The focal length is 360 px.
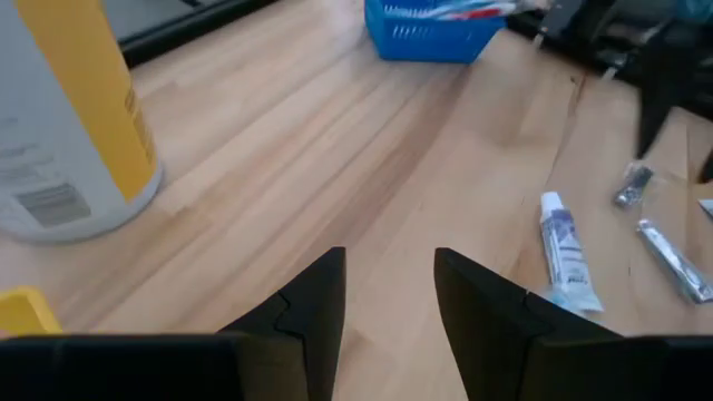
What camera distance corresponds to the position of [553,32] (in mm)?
504

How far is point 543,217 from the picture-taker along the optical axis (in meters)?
0.30

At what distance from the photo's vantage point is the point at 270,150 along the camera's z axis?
12.12 inches

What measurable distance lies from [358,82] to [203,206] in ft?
0.70

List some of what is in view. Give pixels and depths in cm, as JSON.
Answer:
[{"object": "tube", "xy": [565, 255], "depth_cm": 28.0}]

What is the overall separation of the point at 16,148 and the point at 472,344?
0.21 metres

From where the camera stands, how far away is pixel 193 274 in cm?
23.3

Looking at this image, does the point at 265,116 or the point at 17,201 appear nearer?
the point at 17,201

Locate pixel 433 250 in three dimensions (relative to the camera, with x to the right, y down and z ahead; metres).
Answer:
(0.057, 0.036, 0.278)

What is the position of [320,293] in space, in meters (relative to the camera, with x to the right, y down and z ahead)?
(-0.008, 0.019, 0.075)

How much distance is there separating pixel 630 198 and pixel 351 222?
28.0 cm

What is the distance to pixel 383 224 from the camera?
11.18 inches

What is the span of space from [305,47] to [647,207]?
397 mm

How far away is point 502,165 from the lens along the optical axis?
351mm

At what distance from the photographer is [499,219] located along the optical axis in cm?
30.9

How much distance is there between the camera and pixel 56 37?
5.97 inches

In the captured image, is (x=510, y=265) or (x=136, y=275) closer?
(x=136, y=275)

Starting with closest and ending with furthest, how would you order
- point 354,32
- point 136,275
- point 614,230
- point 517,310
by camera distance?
point 517,310, point 136,275, point 614,230, point 354,32
